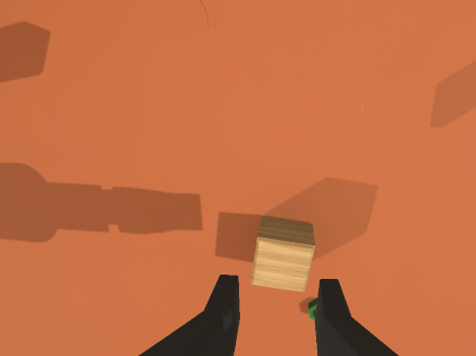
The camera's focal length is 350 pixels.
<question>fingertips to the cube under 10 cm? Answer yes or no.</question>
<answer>Yes.</answer>
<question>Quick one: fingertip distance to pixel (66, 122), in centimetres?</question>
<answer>~16.4 cm.</answer>
